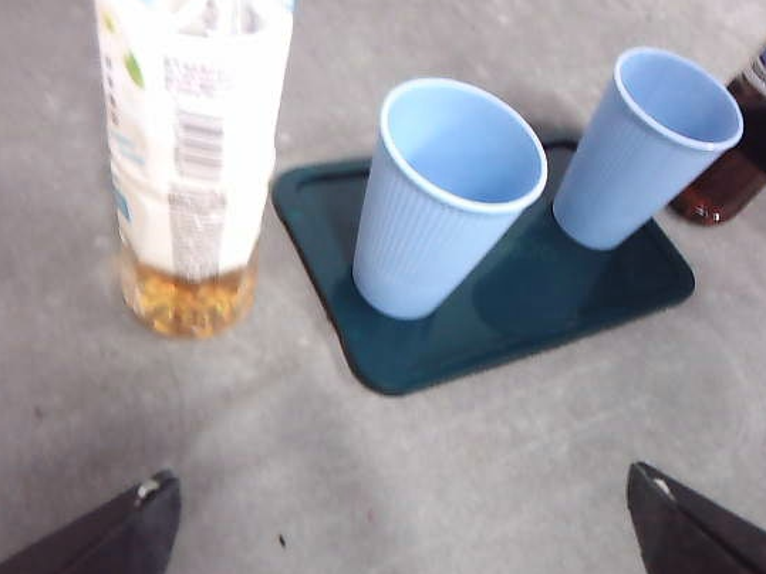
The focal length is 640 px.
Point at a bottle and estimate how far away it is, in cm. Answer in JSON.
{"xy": [193, 58], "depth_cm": 19.7}
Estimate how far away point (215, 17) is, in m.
0.199
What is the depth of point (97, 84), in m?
0.405
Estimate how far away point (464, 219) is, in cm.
29.0
